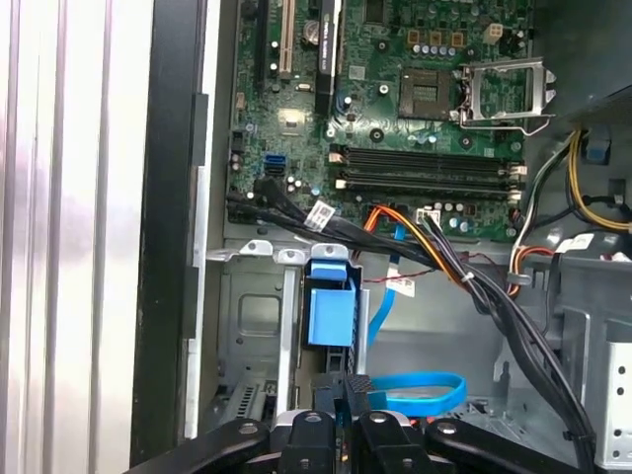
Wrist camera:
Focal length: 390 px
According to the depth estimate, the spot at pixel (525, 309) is twenty-nine centimetres from the camera.
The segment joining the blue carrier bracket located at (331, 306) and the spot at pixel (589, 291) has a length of eighteen centimetres.
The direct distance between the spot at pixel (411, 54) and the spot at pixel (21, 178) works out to thirty-five centimetres.
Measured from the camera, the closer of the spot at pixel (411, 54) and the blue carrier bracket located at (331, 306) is the blue carrier bracket located at (331, 306).
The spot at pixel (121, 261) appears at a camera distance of thirty-four centimetres.
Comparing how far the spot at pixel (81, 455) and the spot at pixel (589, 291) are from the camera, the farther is the spot at pixel (81, 455).
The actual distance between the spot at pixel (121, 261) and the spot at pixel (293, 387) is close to twenty-two centimetres.
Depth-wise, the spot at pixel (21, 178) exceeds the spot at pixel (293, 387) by fifteen centimetres.
